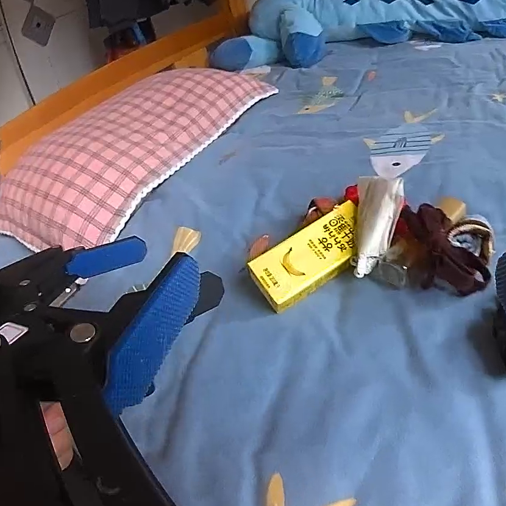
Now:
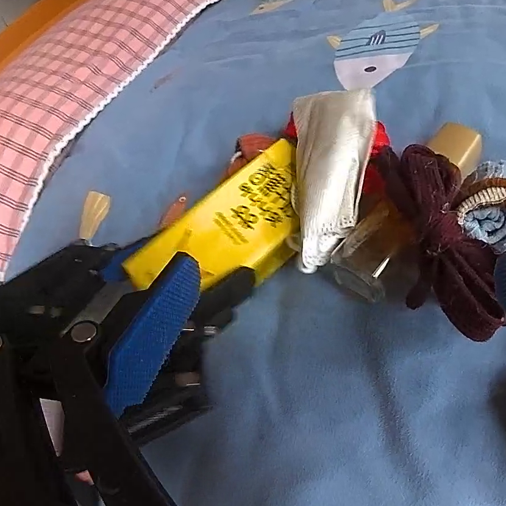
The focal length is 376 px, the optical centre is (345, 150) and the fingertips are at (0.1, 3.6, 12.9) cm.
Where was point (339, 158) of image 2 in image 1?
[382, 215]
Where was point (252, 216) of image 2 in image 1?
[330, 244]
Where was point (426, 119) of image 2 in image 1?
[432, 194]
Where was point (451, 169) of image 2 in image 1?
[446, 218]
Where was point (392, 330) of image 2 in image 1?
[412, 302]
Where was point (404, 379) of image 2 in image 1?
[419, 326]
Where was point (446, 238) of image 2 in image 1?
[443, 245]
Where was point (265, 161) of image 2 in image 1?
[338, 213]
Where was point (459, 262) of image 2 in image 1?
[450, 256]
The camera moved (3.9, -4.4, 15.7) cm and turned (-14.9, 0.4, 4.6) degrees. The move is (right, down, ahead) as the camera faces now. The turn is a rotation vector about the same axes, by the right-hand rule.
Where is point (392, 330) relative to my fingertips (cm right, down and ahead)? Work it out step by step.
Same point in image 1: (412, 302)
Lens distortion: large, but it has little effect on this depth
Without the rotation = (412, 302) rotated by (14.9, -0.4, -4.6) degrees = (413, 192)
Disparity in y = 192 - 330 = -138 px
Pixels from centre = 192 - 150 = 42 px
Depth = (focal length · move down - pixels from centre · move ahead) / disparity = (376 · (-4.4) - 42 · 15.7) / (-138) = (-1654.4 - 659.4) / (-138) = -2313.8 / (-138) = 16.8 cm
Right of the camera ≈ 2.3 cm
Down from the camera ≈ 8.9 cm
Offset = (right, down, depth) - fingertips = (2.3, 8.9, 16.8) - (0.1, 3.6, 12.9) = (2.2, 5.3, 3.9) cm
Between the fingers? no
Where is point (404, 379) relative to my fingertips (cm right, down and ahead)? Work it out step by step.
Same point in image 1: (419, 326)
Lens distortion: large, but it has little effect on this depth
Without the rotation = (419, 326) rotated by (14.9, -0.4, -4.6) degrees = (420, 212)
Disparity in y = 212 - 379 = -167 px
Pixels from centre = 212 - 150 = 62 px
Depth = (focal length · move down - pixels from centre · move ahead) / disparity = (376 · (-4.4) - 62 · 15.7) / (-167) = (-1654.4 - 973.4) / (-167) = -2627.8 / (-167) = 15.7 cm
Right of the camera ≈ 2.9 cm
Down from the camera ≈ 11.2 cm
Offset = (right, down, depth) - fingertips = (2.9, 11.2, 15.7) - (0.1, 3.6, 12.9) = (2.8, 7.6, 2.8) cm
Between the fingers? no
